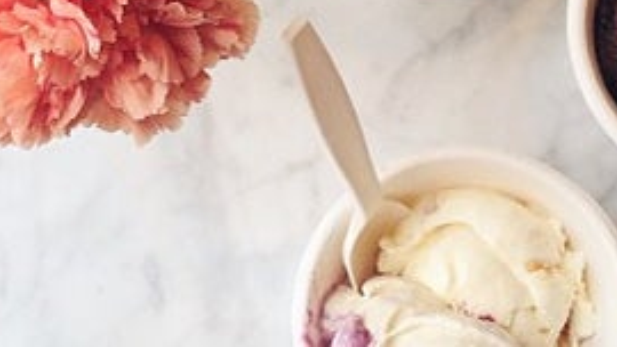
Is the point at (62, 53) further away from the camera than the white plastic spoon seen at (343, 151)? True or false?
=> false
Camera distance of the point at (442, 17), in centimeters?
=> Close to 70.7 centimeters.
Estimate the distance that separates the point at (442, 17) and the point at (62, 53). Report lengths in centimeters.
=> Close to 19.3 centimeters.
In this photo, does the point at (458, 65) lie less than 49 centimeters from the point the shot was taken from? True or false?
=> false
